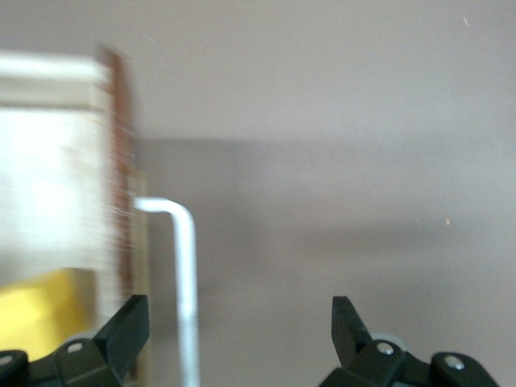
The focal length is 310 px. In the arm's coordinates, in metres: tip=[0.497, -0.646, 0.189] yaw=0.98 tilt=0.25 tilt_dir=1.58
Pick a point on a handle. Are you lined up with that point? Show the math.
Handle: at (187, 282)
Spot straight below the gripper: (217, 260)
Gap right in the picture ≈ -0.033 m
Gap up in the picture ≈ -0.022 m
Picture right, in the arm's axes = (cos(yaw), sin(yaw)) = (cos(0.98), sin(0.98)) = (0.557, 0.830)
Picture up, in the arm's axes = (-sin(yaw), cos(yaw)) = (-0.830, 0.557)
Move = gap right × picture right + gap up × picture up = -0.033 × (0.557, 0.830) + (-0.022) × (-0.830, 0.557) = (0.000, -0.040) m
Target = tip + move = (0.497, -0.646) + (0.000, -0.040) = (0.497, -0.686) m
Length of the move = √(0.000² + (-0.040)²) = 0.040 m
Lined up (within 0.02 m)? 0.040 ≥ 0.02, so no
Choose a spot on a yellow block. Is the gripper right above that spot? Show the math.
Yellow block: at (36, 314)
Spot straight below the gripper: (217, 260)
Gap right in the picture ≈ -0.140 m
Gap up in the picture ≈ -0.018 m
Picture right, in the arm's axes = (cos(yaw), sin(yaw)) = (cos(0.98), sin(0.98)) = (0.557, 0.830)
Picture up, in the arm's axes = (-sin(yaw), cos(yaw)) = (-0.830, 0.557)
Move = gap right × picture right + gap up × picture up = -0.140 × (0.557, 0.830) + (-0.018) × (-0.830, 0.557) = (-0.063, -0.126) m
Target = tip + move = (0.497, -0.646) + (-0.063, -0.126) = (0.434, -0.772) m
Length of the move = √((-0.063)² + (-0.126)²) = 0.141 m
Lined up (within 0.02 m)? 0.141 ≥ 0.02, so no
